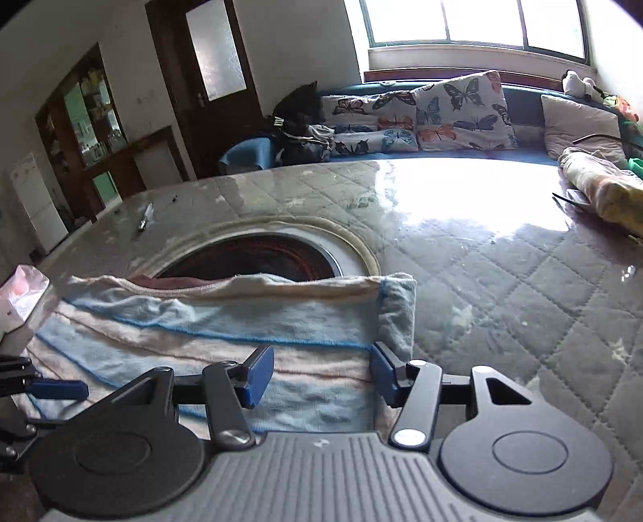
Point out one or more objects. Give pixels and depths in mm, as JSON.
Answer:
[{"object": "quilted table", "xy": [522, 281], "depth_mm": 196}]

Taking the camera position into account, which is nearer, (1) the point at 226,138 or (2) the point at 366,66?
(2) the point at 366,66

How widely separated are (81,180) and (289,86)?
216.5 cm

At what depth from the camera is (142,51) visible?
1.76 m

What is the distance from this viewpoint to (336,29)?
4.775ft

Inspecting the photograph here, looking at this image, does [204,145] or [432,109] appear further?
[204,145]

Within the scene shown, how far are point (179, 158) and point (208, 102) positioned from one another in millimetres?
603

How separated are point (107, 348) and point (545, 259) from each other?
0.41m

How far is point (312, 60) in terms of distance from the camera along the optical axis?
164.7 cm

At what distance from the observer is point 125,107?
219.9cm

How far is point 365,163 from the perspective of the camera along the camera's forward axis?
457mm

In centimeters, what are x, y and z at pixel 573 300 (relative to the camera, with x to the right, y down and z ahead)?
(19.3, 1.7, 16.7)

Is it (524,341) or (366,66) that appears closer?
(524,341)

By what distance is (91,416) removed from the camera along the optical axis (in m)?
0.05

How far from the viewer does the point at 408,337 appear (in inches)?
6.45

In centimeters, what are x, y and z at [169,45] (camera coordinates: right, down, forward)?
(-136.6, -210.1, 181.4)

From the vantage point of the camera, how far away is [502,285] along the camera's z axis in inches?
7.84

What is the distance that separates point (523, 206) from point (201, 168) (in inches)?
111.24
